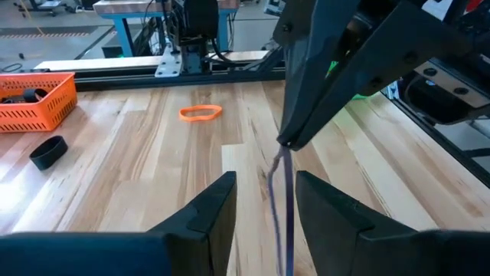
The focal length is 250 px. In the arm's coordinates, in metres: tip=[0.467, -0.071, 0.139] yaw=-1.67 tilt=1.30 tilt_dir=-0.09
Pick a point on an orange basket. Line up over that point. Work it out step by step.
Orange basket: at (38, 116)
Spot straight below the gripper: below the picture
Offset right in the picture ~ -0.326 m
Offset up in the picture ~ 0.241 m
Picture right, in the arm's axes = (cos(yaw), sin(yaw)) = (cos(-1.67), sin(-1.67)) = (-0.099, -0.995)
Picture up, in the arm's axes = (-sin(yaw), cos(yaw)) = (0.995, -0.099)
Move = offset right * picture right + offset up * picture up = -0.326 * (-0.099, -0.995) + 0.241 * (0.995, -0.099) = (0.272, 0.301) m
Goal = tip + move = (0.467, -0.071) + (0.272, 0.301) = (0.739, 0.230) m
Distance to move = sqrt(0.272**2 + 0.301**2) = 0.406 m
Already lined up (within 0.02 m)? 0.406 >= 0.02, so no
